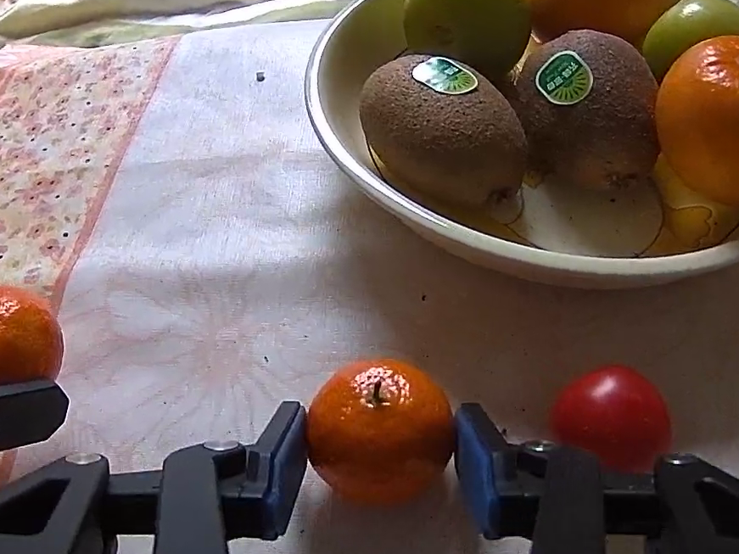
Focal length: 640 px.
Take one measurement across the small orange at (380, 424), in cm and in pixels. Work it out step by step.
True size ≈ 3.3 cm
Opposite edges: (380, 359), (380, 504)
Size in the image = 504 - 359 = 145 px
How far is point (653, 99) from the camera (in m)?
0.19
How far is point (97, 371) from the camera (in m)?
0.20
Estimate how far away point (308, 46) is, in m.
0.30
